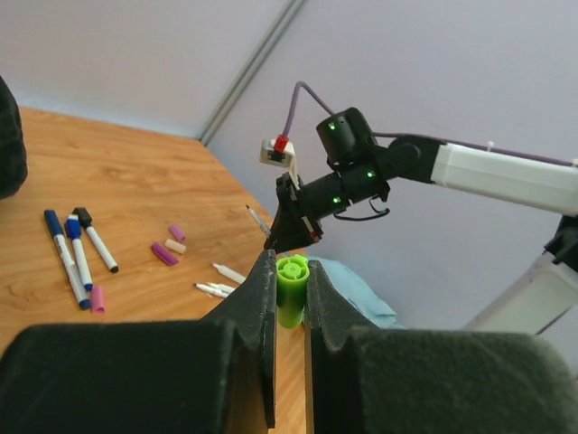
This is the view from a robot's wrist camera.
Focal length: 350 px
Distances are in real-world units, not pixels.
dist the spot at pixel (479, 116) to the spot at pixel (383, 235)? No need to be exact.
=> around 327 mm
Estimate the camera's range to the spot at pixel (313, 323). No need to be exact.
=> around 79 mm
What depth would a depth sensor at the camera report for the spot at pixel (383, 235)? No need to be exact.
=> around 838 mm
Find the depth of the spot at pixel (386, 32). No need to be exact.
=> around 791 mm
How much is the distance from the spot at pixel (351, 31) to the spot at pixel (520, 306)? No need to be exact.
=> around 687 mm
